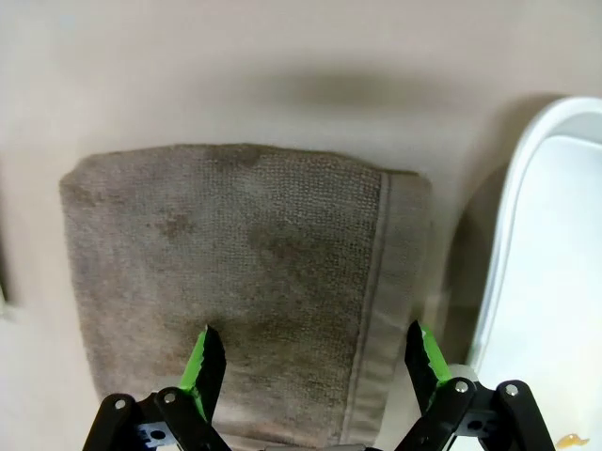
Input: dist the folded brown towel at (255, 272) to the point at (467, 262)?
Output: The real-world distance between the folded brown towel at (255, 272) and the point at (467, 262) is approximately 8.9 centimetres.
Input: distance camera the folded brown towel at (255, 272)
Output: From where the picture was taken, the folded brown towel at (255, 272) is about 14.4 centimetres away.
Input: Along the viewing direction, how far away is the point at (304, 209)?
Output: The estimated depth of the point at (304, 209) from the camera is 13.1 centimetres.
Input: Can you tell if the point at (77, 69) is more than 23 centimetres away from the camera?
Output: no
